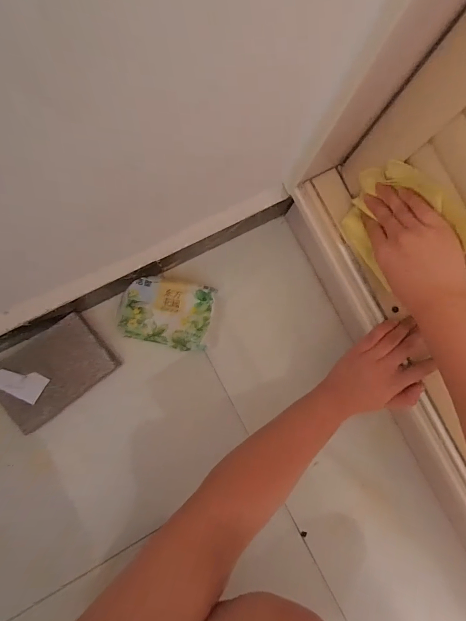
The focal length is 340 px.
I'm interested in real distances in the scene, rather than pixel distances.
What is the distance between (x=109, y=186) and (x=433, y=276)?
0.449m

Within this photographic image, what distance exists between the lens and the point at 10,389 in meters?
0.427

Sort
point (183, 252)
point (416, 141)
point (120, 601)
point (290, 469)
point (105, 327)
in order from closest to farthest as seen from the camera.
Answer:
point (120, 601)
point (416, 141)
point (290, 469)
point (183, 252)
point (105, 327)

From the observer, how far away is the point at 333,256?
0.443 m

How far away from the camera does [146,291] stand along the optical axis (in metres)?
0.474

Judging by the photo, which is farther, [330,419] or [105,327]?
[105,327]

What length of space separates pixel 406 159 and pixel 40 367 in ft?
1.631

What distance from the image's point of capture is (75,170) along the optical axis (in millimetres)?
428

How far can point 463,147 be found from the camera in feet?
0.927

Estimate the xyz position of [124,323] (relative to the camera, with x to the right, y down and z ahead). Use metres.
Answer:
(-0.149, 0.018, 0.469)

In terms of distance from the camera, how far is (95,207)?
48.2 centimetres

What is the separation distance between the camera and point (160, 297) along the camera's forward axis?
0.481m

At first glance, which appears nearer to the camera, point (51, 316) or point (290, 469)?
point (290, 469)

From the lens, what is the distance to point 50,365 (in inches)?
17.81

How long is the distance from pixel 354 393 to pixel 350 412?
25mm

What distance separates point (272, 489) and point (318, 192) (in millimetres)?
355

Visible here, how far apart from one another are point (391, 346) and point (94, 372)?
387mm

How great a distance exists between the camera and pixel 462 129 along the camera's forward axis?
0.277 m

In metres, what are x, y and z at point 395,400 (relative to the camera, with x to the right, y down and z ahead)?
(0.203, 0.113, 0.417)

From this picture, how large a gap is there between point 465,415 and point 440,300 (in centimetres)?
10.2

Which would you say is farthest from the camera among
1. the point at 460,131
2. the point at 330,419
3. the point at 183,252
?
the point at 183,252

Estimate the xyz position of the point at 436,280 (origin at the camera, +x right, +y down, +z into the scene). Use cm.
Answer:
(19.2, -2.8, 31.2)

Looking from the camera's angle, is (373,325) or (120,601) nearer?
(120,601)
